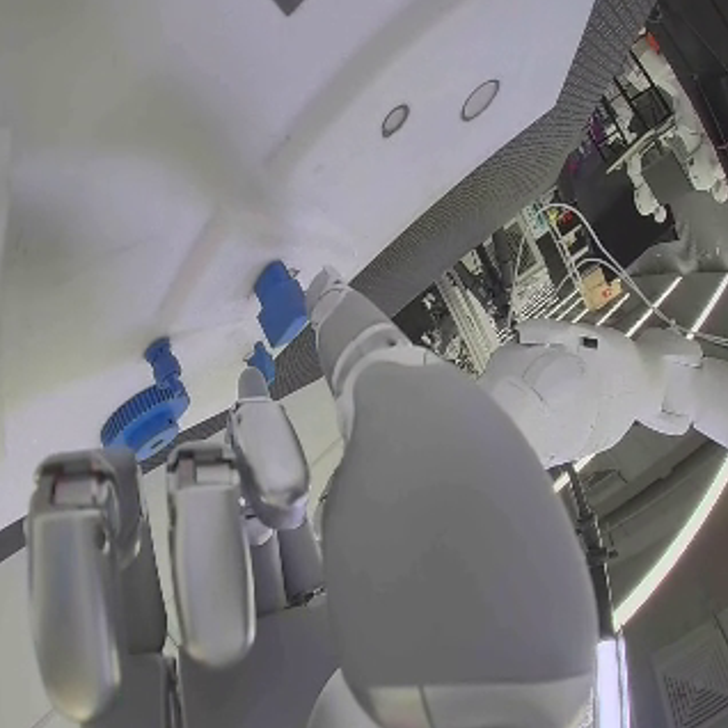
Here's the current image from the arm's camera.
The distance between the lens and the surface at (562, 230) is 166.6 in.
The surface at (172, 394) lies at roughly 6.5 in from the camera.
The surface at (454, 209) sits 11.4 in from the camera.
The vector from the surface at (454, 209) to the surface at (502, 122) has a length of 5.3 in.
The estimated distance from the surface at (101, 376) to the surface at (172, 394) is 2.3 in.
